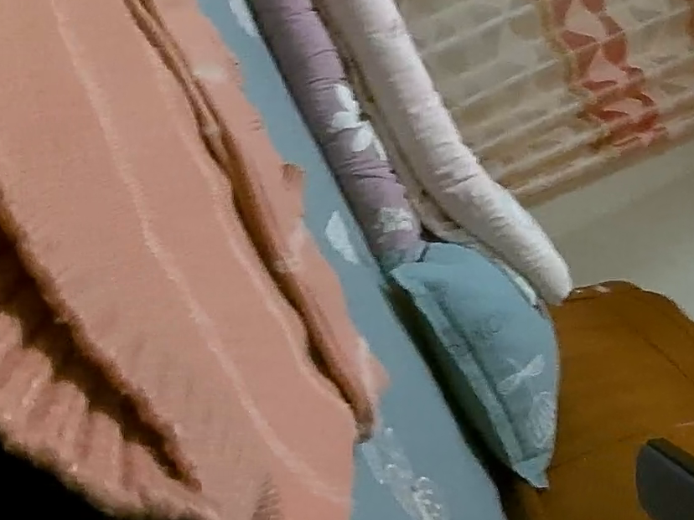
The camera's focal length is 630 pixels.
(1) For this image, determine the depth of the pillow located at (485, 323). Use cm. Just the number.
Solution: 97.8
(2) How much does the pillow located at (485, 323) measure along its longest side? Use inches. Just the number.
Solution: 16.3
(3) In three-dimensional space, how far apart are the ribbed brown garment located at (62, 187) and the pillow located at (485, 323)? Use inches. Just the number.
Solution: 32.2
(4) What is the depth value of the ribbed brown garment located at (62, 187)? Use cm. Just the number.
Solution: 19.1
